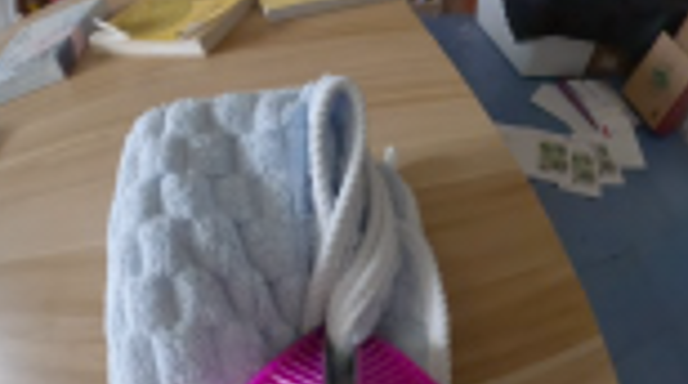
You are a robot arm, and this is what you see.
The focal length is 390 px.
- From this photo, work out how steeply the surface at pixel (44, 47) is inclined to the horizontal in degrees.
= 2
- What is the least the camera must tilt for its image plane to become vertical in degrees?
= 52
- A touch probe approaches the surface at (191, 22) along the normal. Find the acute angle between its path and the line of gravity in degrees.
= 4
